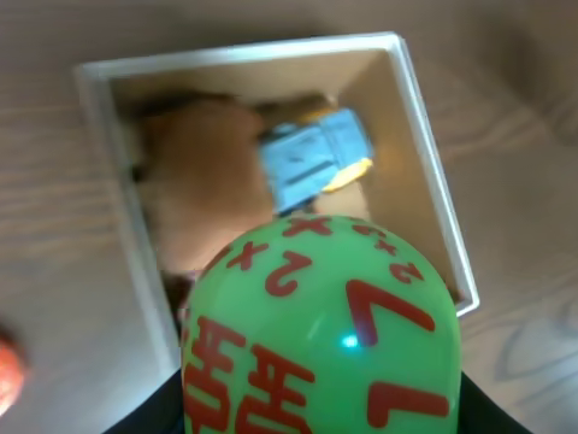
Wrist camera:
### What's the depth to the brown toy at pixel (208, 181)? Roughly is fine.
0.22 meters

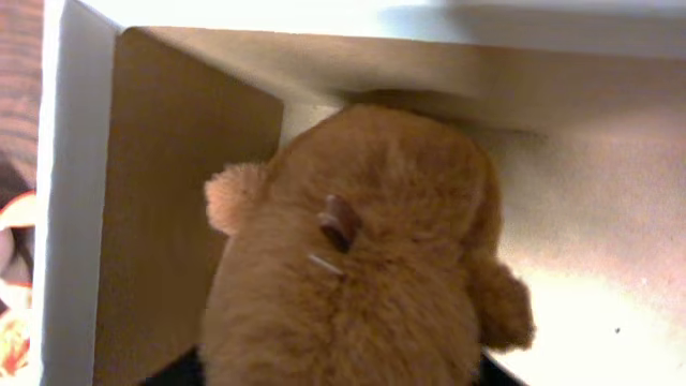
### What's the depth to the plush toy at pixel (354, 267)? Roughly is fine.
0.07 meters

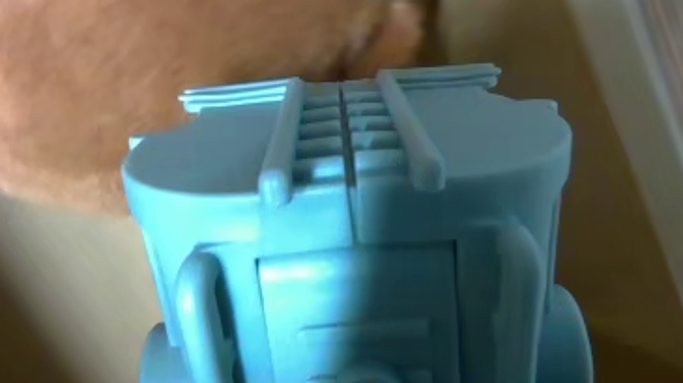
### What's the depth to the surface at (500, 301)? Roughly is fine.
0.06 meters

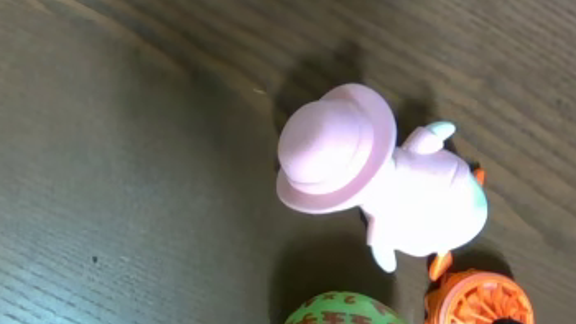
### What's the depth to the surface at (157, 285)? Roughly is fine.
0.27 meters

